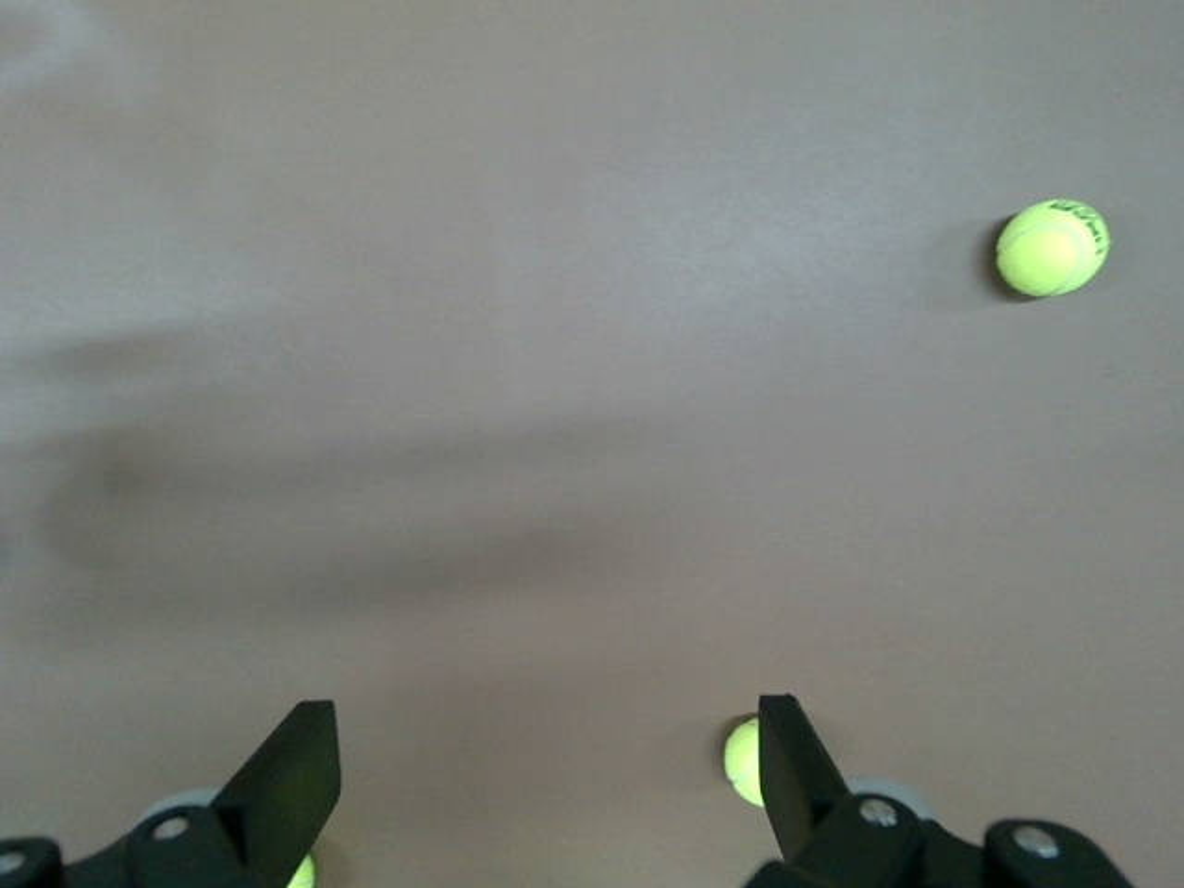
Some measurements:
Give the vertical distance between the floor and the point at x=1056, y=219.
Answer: About 4.9 cm.
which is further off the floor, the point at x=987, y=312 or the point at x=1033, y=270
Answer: The point at x=1033, y=270.
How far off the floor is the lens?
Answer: About 57.5 cm.
